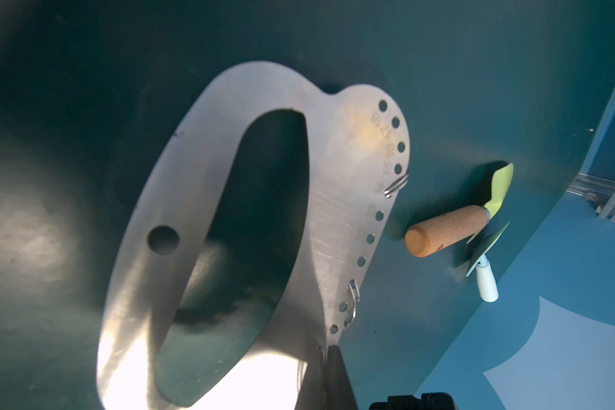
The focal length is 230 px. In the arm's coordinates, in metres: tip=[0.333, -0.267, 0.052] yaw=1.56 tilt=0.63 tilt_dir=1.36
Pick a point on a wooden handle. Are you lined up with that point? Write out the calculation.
Wooden handle: pixel (438, 232)
Where the gripper would land, going straight down: (276, 294)
Gap right in the image ≈ 0.116 m
Gap up in the image ≈ 0.002 m
Image right, in the arm's axes = (cos(yaw), sin(yaw)) = (cos(1.56), sin(1.56)) = (0.011, 1.000)
Image up, in the arm's axes = (-sin(yaw), cos(yaw)) = (-1.000, 0.011)
Move = gap right * image right + gap up * image up = 0.116 * (0.011, 1.000) + 0.002 * (-1.000, 0.011) = (-0.001, 0.116) m
New position = tip + move = (0.333, -0.267) + (-0.001, 0.116) = (0.332, -0.151) m
Distance to move = sqrt((-0.001)^2 + 0.116^2) = 0.116 m
Lined up (within 0.02 m)? 0.116 >= 0.02, so no
